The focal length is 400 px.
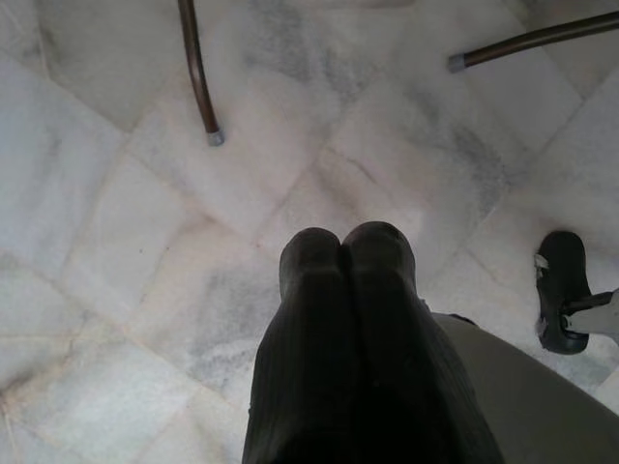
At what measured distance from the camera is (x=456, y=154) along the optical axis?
0.616 meters

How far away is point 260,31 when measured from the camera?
2.018ft

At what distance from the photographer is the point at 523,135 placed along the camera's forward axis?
0.619 metres

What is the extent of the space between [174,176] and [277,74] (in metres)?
0.227

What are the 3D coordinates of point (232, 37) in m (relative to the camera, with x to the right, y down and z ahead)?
(-0.126, -0.304, 0.614)

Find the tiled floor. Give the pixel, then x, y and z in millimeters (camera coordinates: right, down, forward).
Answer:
(98,193), at (-346, -60, 633)

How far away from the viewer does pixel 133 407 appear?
2.097 feet

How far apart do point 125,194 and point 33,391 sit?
1.189 feet

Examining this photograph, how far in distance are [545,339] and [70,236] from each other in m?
0.776

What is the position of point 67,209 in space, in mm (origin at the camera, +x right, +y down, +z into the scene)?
(-404, -36, 644)

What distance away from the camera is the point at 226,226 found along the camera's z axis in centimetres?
62.3

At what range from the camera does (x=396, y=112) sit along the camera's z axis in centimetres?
61.2

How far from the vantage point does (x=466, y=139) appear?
62.0cm

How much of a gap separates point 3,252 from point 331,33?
646 mm

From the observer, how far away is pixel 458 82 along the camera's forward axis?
24.22 inches
